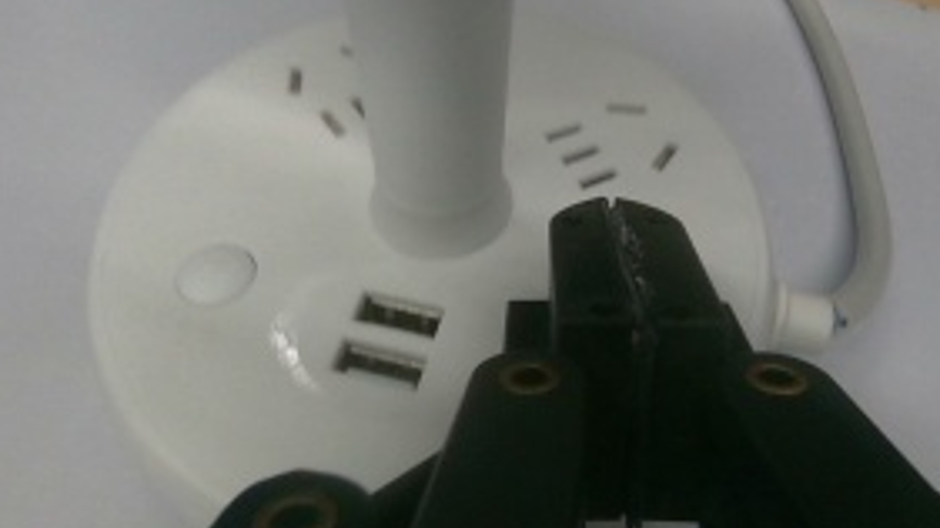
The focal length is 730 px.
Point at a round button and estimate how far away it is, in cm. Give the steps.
Location: (219, 275)
Edges: (191, 300), (243, 248)
Span in pixels = √((243 - 191)² + (300 - 248)²) = 74 px
Real span ≈ 1.1 cm
Distance from the camera = focal length × real span / span in pixels = 730 × 1.1 / 74 = 10.9 cm
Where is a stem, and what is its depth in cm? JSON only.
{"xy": [426, 28], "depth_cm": 8.8}
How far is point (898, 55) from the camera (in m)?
0.209
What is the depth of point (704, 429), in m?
0.077
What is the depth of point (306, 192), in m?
0.127
